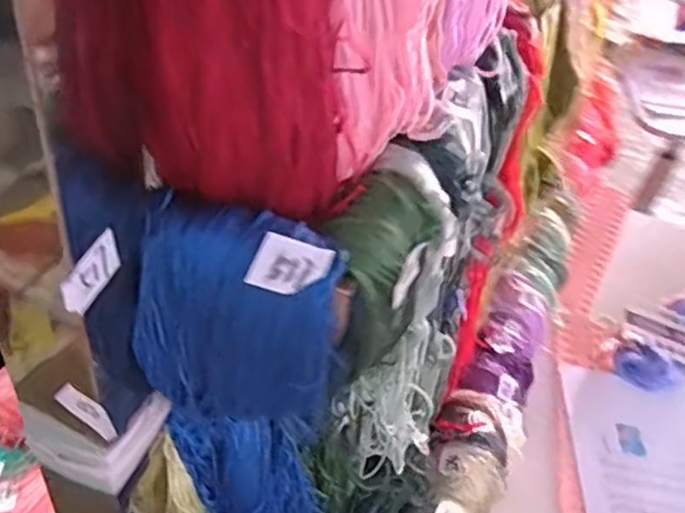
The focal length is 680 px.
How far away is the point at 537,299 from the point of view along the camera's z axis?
765 millimetres

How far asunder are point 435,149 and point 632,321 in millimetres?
619

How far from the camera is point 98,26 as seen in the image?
22.7 centimetres

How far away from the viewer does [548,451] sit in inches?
27.32

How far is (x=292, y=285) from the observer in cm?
24.8

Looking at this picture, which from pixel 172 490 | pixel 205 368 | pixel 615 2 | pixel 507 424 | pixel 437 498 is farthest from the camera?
pixel 615 2

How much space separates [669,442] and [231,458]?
1.758 ft

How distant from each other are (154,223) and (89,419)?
9.2 centimetres

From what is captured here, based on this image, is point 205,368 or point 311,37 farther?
point 205,368

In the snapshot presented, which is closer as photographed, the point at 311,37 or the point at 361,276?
the point at 311,37

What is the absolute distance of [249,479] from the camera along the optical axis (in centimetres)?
39.2

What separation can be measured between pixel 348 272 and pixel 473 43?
0.167 m

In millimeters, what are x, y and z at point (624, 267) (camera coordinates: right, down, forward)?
(347, 18, 921)

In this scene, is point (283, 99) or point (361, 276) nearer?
point (283, 99)

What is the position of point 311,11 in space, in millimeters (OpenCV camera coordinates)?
(-11, -78, 226)

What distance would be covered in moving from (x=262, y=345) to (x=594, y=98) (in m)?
0.990

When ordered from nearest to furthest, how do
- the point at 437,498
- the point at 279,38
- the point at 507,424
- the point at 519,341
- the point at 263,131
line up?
the point at 279,38 < the point at 263,131 < the point at 437,498 < the point at 507,424 < the point at 519,341

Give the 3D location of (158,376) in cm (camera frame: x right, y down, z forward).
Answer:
(-8.4, 5.5, 29.6)

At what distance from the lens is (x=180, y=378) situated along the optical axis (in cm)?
29.6

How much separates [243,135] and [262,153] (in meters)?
0.011

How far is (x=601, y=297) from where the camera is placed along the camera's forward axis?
88.3 cm

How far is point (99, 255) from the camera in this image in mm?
236

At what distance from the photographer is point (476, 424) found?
607mm
